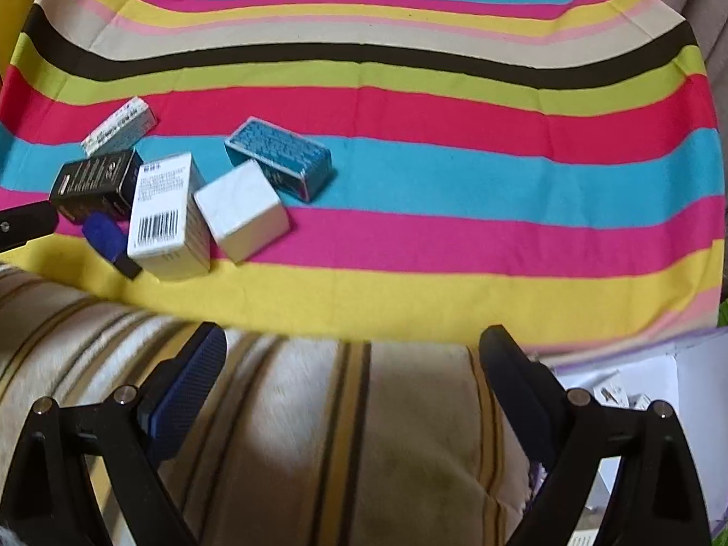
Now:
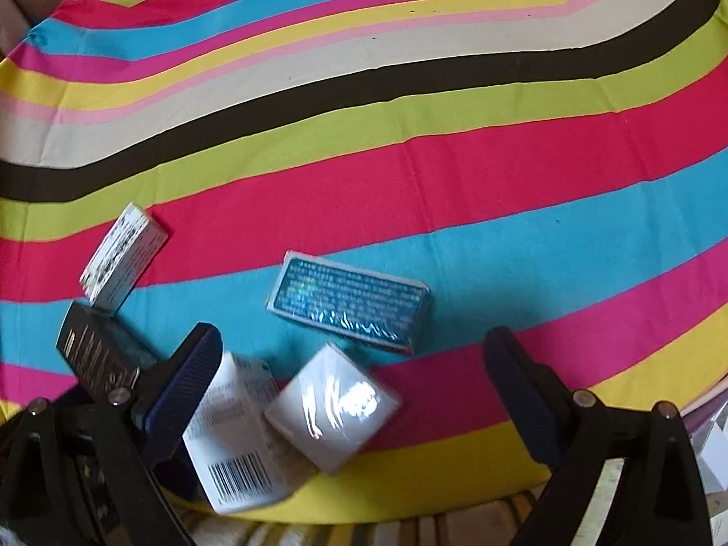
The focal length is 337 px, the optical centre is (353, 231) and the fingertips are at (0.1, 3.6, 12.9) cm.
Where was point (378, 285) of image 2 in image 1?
[297, 140]
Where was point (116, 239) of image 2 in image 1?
[120, 116]
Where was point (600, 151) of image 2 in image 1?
[515, 131]
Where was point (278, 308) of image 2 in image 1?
[231, 142]
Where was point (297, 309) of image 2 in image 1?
[242, 144]
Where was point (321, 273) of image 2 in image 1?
[266, 129]
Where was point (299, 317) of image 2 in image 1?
[242, 149]
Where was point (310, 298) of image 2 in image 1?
[253, 139]
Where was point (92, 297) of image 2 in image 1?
[90, 152]
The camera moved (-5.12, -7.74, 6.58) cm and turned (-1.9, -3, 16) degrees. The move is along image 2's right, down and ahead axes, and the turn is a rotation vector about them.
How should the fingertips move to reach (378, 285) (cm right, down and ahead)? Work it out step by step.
Match in image 1: (297, 140)
Lens distortion: small
Without the rotation = (297, 140) rotated by (1.9, 3, -16) degrees = (290, 146)
Parallax in y = 146 - 285 = -139 px
Pixels from centre = 146 - 231 = -85 px
Depth = (focal length * move down - pixels from centre * move ahead) / parallax = (337 * (-7.74) - (-85) * 6.58) / (-139) = (-2608.38 - (-559.3)) / (-139) = -2049.08 / (-139) = 14.7 cm
Right of the camera = (x - centre x) * depth / focal length = (378 - 353) * 14.7 / 337 = 1.1 cm
Down from the camera = (y - centre y) * depth / focal length = (285 - 231) * 14.7 / 337 = 2.4 cm
From the fingertips = (right, down, depth) - fingertips = (1.1, 2.4, 14.7) - (0.1, 3.6, 12.9) = (1.0, -1.2, 1.8) cm
Is that point where the fingertips would close? no
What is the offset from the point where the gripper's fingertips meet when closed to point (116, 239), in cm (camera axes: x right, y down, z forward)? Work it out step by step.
Match in image 1: (120, 116)
Lens distortion: too large to triangulate
Depth ≈ 18.6 cm
Right of the camera ≈ -16.0 cm
Down from the camera ≈ 0.6 cm
From the fingertips = (right, down, depth) - fingertips = (-16.0, 0.6, 18.6) - (0.1, 3.6, 12.9) = (-16.1, -3.0, 5.7) cm
Is that point where the fingertips would close? no
